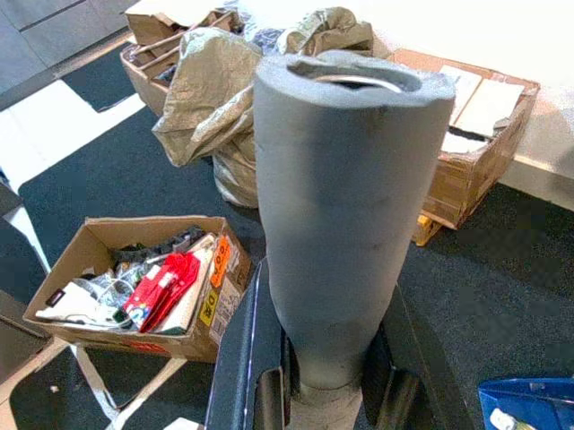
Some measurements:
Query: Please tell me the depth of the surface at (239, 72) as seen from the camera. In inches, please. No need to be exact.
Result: About 37 in.
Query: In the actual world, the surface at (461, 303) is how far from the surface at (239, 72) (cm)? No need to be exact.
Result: My estimate is 77 cm.
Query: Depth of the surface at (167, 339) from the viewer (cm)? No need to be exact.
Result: Roughly 75 cm.
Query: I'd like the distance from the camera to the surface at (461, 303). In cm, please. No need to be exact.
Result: 81 cm, roughly.
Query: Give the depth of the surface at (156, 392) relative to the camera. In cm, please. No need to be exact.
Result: Its depth is about 86 cm.
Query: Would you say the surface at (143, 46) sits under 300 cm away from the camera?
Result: Yep.
